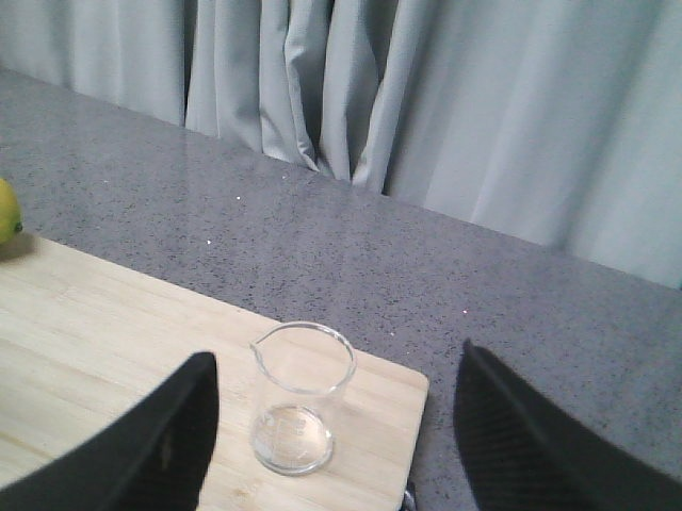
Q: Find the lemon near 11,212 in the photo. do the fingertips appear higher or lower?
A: Lower.
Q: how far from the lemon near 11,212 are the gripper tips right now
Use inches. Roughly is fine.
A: 13 inches.
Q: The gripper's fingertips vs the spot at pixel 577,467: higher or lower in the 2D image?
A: Higher.
